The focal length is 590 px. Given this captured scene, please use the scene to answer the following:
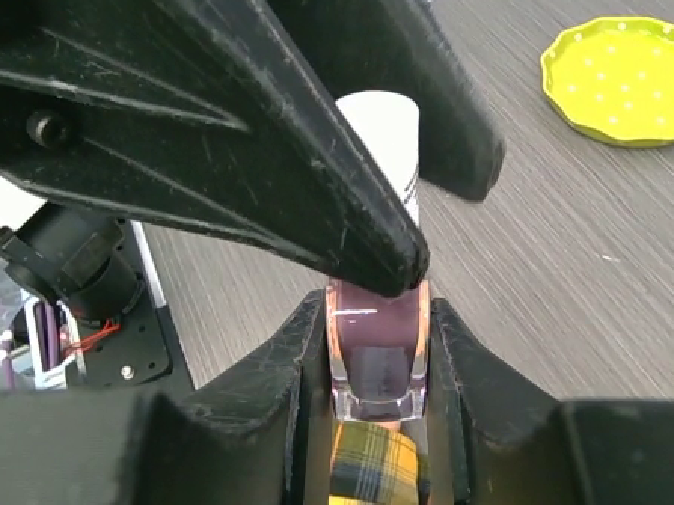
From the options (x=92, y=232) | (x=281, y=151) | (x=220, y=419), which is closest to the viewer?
(x=220, y=419)

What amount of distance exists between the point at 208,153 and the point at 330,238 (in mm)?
25

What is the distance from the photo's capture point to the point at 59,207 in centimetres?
46.1

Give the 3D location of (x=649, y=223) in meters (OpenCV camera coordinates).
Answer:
(0.288, -0.026, 0.518)

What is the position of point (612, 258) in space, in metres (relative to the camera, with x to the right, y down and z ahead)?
(0.247, 0.006, 0.506)

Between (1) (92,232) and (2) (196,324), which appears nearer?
(1) (92,232)

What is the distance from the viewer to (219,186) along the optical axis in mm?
106

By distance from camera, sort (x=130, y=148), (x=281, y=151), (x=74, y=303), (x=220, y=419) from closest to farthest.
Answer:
(x=220, y=419), (x=281, y=151), (x=130, y=148), (x=74, y=303)

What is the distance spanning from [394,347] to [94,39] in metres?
0.07

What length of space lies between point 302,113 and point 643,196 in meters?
0.54

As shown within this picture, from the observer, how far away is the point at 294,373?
9.2 centimetres

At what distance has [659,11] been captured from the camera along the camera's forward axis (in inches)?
26.28

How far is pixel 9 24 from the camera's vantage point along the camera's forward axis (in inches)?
3.92

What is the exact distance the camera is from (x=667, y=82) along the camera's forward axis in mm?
594

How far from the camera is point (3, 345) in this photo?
57.2cm

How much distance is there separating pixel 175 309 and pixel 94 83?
48.7 centimetres

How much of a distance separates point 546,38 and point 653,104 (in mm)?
159

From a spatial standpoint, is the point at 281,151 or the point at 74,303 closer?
the point at 281,151

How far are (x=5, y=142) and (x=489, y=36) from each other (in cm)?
67.5

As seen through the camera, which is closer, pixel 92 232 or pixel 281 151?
pixel 281 151

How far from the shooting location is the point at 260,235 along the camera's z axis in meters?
0.11

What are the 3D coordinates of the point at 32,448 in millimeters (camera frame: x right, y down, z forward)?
(-16, 11, 34)

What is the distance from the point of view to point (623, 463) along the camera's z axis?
3.3 centimetres
